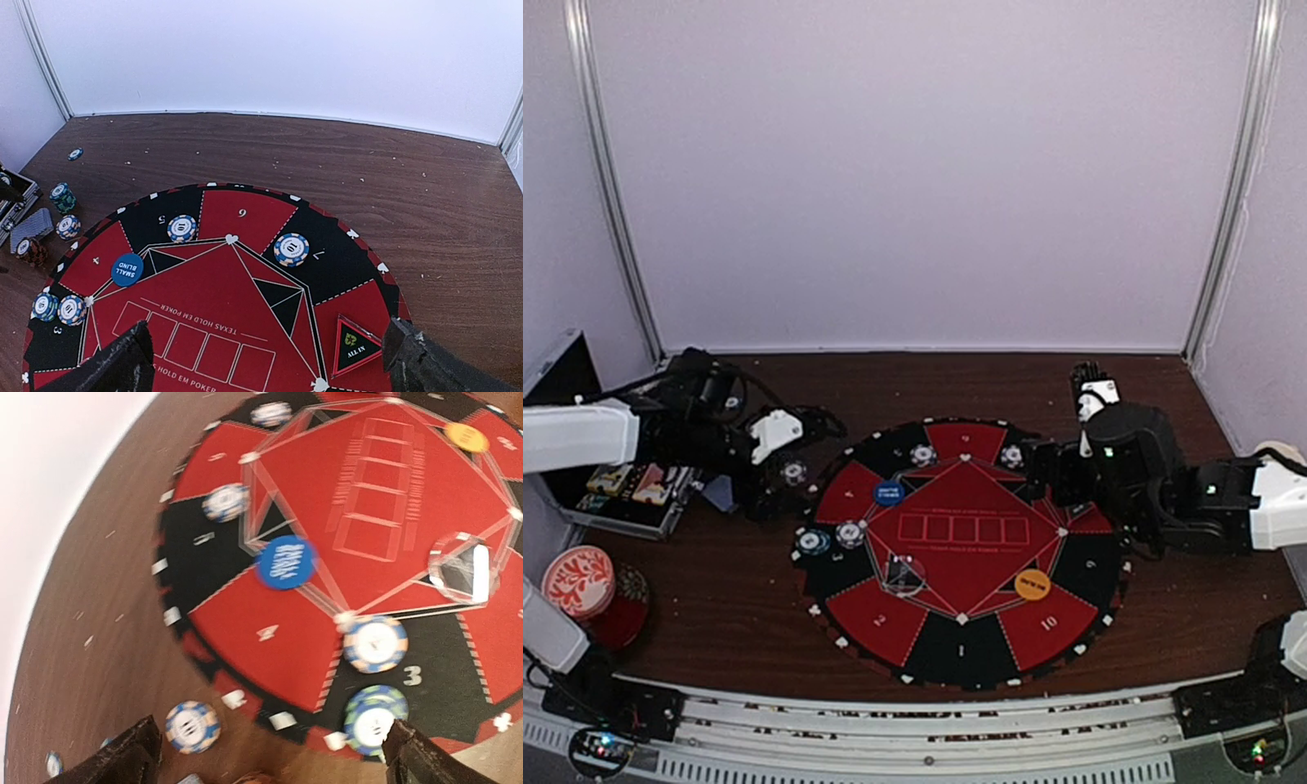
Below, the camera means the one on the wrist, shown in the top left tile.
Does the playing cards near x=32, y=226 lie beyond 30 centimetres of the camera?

Yes.

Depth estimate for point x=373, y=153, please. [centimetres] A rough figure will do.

45 centimetres.

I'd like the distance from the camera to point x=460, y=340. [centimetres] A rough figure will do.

23 centimetres.

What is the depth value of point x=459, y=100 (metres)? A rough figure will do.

0.44 metres.

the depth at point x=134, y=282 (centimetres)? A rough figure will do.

31 centimetres.

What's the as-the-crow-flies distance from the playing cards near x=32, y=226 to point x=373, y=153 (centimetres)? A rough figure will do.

60 centimetres.

